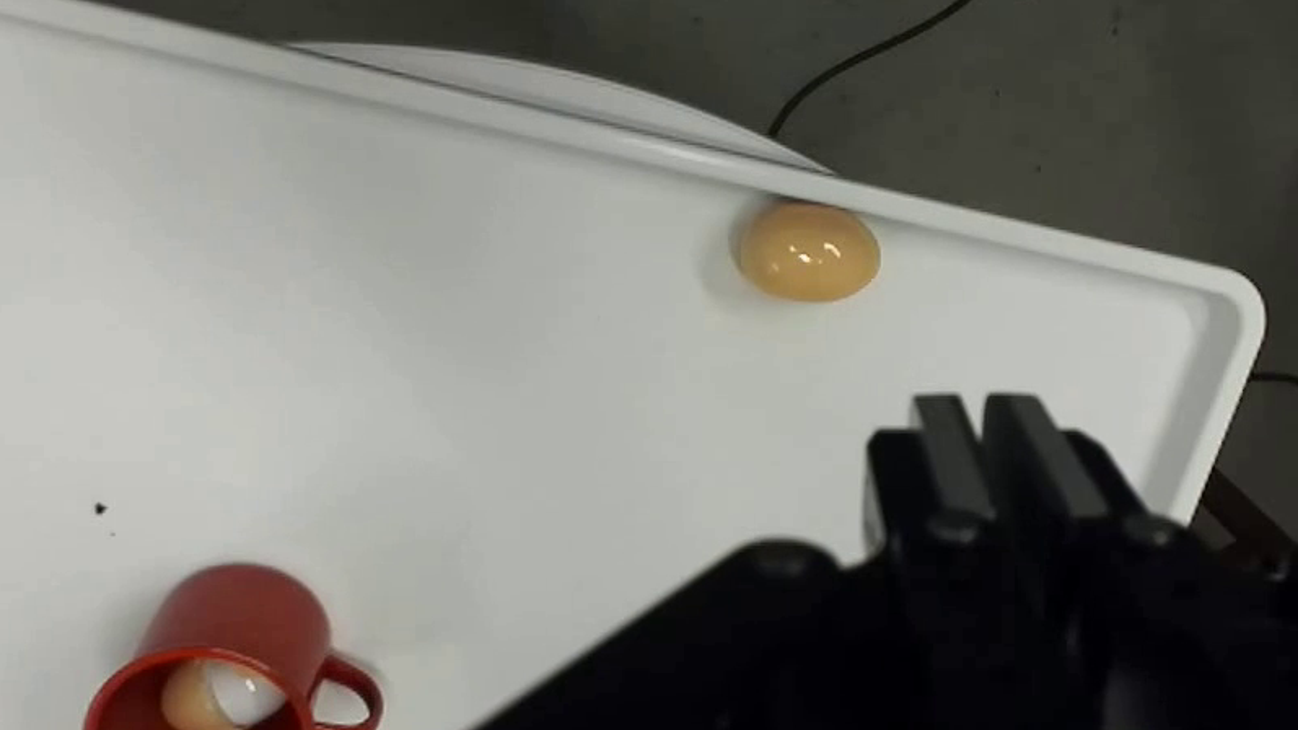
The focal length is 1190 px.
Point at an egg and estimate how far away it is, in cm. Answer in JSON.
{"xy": [808, 243], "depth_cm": 53.5}
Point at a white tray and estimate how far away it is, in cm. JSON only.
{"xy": [308, 305], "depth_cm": 54.8}
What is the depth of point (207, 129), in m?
0.52
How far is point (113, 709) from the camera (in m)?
0.52
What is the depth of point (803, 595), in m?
0.12
